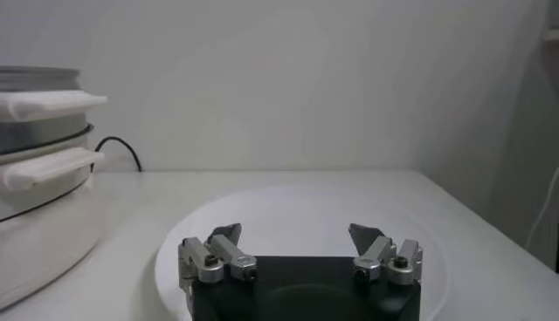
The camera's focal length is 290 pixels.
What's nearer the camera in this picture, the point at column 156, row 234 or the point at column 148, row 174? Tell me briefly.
The point at column 156, row 234 is the nearer one.
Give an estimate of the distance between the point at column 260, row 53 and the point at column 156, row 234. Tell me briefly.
About 39.4 centimetres apart.
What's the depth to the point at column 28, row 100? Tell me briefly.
Depth: 23.7 centimetres.
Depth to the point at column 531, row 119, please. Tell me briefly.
61.6 centimetres, roughly.
